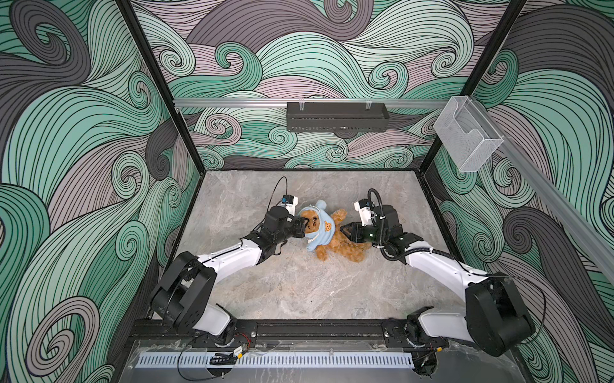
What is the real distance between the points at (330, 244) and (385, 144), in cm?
60.4
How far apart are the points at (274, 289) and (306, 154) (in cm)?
66.4
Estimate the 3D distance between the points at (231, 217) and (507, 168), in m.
1.054
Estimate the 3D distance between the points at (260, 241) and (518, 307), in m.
0.564
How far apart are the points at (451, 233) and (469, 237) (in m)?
0.108
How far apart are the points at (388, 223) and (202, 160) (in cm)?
99.2
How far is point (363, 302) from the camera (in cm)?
81.9
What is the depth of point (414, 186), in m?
1.166
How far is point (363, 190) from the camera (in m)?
1.153
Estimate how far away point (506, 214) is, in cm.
77.5
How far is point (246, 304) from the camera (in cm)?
81.4
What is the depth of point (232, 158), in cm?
120.9
